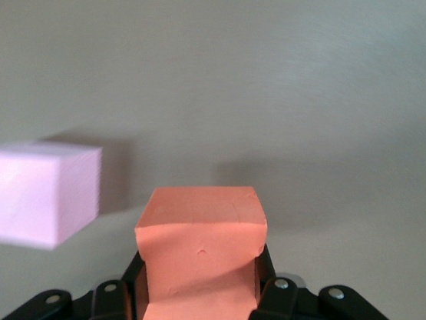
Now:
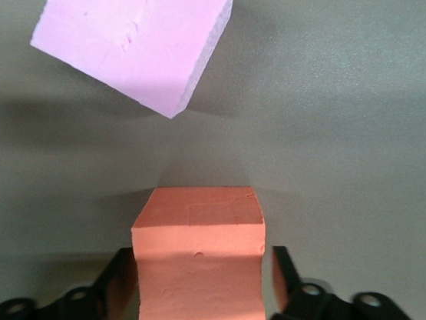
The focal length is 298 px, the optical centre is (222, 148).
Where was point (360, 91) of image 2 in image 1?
[206, 160]
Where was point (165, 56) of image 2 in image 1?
[38, 212]
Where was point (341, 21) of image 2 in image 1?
[173, 121]
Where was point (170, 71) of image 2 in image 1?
[44, 219]
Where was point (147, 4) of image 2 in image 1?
[18, 188]
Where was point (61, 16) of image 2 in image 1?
out of view
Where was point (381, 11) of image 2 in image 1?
[197, 104]
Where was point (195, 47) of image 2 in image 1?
[52, 201]
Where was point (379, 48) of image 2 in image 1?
[206, 127]
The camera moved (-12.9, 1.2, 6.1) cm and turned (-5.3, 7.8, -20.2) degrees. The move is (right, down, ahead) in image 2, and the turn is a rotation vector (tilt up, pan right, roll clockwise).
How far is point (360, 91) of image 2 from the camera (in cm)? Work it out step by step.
Same point in image 1: (206, 160)
Lens distortion: small
Corrected for the turn = (206, 160) rotated by (5.3, -7.8, 20.2) degrees = (167, 119)
Disparity in x = 167 − 360 = -193 px
Pixels from centre = 167 − 222 = -55 px
Depth = (focal length × move right − pixels from centre × move ahead) ÷ disparity = (298 × (-12.9) − (-55) × 6.1) ÷ (-193) = (-3844.2 − (-335.5)) ÷ (-193) = -3508.7 ÷ (-193) = 18.2 cm
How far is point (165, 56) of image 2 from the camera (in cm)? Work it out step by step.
Same point in image 1: (38, 212)
Lens distortion: small
Corrected for the turn = (38, 212) rotated by (5.3, -7.8, 20.2) degrees = (-29, 108)
Disparity in x = -29 − 165 = -194 px
Pixels from centre = -29 − 222 = -251 px
Depth = (focal length × move right − pixels from centre × move ahead) ÷ disparity = (298 × (-12.9) − (-251) × 6.1) ÷ (-194) = (-3844.2 − (-1531.1)) ÷ (-194) = -2313.1 ÷ (-194) = 11.9 cm
